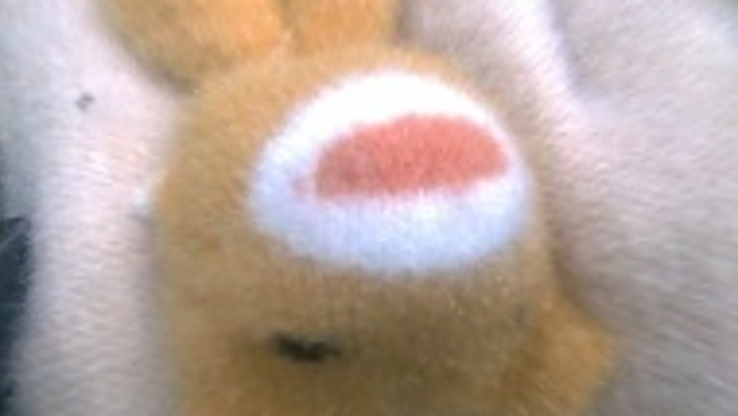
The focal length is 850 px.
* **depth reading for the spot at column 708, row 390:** 7.5 cm
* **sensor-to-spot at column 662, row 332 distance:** 7.6 cm
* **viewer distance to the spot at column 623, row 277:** 7.7 cm
